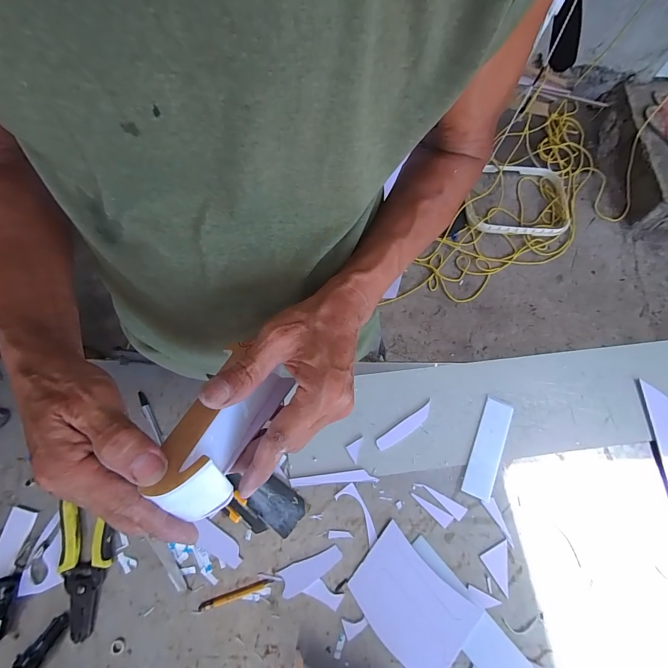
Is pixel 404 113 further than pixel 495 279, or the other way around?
pixel 495 279

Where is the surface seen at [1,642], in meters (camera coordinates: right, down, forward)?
(-0.382, 0.354, 0.395)

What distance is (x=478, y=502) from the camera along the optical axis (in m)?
0.454

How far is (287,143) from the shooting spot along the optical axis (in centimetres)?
20.8

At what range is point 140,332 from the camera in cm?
38.4

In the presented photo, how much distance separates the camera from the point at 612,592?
0.432 m

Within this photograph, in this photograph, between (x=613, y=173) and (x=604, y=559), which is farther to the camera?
(x=613, y=173)

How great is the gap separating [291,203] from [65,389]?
0.188 m

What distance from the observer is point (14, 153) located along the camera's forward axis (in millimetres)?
301

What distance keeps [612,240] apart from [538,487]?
1471 millimetres

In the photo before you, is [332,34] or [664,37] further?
[664,37]

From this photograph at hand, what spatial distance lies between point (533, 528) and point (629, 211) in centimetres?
156.0

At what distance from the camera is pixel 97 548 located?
0.417 meters

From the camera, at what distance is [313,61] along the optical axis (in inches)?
6.79

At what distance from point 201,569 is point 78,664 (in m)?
0.159

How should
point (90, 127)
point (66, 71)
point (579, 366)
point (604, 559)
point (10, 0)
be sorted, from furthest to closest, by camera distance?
1. point (579, 366)
2. point (604, 559)
3. point (90, 127)
4. point (66, 71)
5. point (10, 0)

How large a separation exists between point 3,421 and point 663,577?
88.5 centimetres

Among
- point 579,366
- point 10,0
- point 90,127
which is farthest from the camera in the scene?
point 579,366

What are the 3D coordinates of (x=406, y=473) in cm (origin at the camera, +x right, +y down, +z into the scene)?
(9.8, 18.8, 46.4)

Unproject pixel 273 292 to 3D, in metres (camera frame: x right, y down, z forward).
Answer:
(-0.050, -0.034, 0.282)

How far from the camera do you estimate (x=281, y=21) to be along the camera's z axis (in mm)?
152

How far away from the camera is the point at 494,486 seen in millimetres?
463

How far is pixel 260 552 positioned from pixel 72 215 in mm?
419
